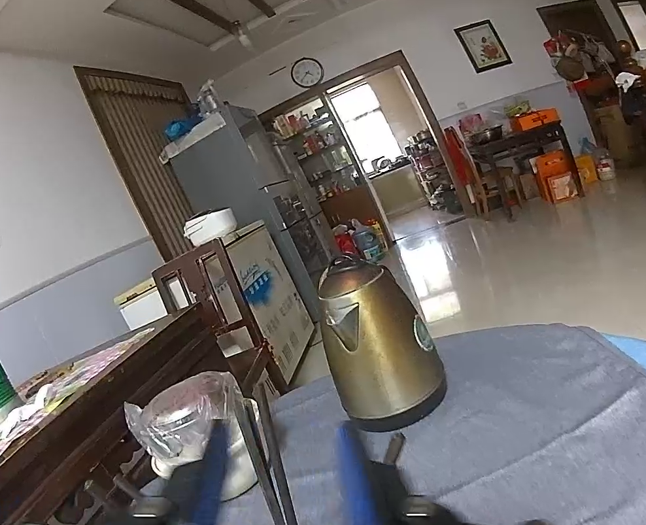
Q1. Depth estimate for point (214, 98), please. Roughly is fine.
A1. 2.9m

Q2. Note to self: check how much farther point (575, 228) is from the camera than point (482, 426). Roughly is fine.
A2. 2.2m

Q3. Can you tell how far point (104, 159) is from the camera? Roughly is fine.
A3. 2.3m

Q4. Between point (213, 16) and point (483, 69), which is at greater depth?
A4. point (483, 69)

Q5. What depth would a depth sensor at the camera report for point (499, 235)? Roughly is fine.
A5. 3.2m

